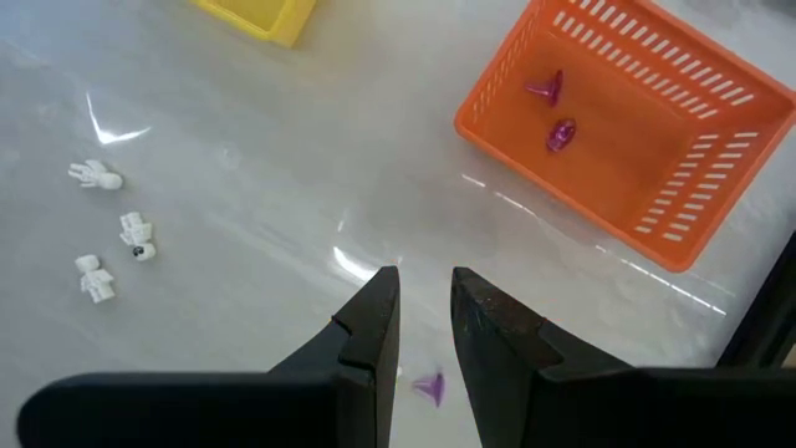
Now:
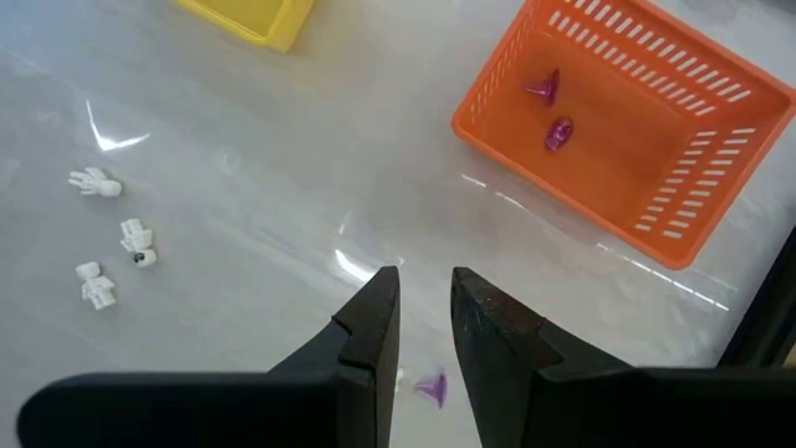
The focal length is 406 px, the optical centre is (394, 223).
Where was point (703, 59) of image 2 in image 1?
[707, 62]
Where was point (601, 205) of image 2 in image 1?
[602, 207]
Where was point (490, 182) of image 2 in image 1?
[491, 182]
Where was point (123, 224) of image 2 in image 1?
[123, 218]
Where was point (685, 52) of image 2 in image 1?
[689, 55]
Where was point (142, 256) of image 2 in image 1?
[141, 250]
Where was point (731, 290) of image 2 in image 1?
[729, 296]
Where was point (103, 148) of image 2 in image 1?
[103, 141]
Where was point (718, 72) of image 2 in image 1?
[722, 75]
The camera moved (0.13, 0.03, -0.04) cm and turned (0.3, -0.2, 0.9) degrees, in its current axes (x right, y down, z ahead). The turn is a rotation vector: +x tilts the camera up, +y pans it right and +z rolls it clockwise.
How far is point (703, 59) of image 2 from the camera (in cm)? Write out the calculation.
Same point in image 1: (707, 62)
Lens distortion: small
With the camera's turn undone = (707, 62) rotated by (-0.3, 0.2, -0.9) degrees = (706, 59)
Parallax in x = 706 - 703 = 3 px, too small to triangulate
Depth ≈ 22.1 cm
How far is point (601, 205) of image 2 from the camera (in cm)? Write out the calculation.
Same point in image 1: (602, 207)
Lens distortion: small
With the camera's turn undone = (602, 207) rotated by (-0.3, 0.2, -0.9) degrees = (603, 206)
Parallax in x = 603 - 601 = 2 px, too small to triangulate
Depth ≈ 27.5 cm
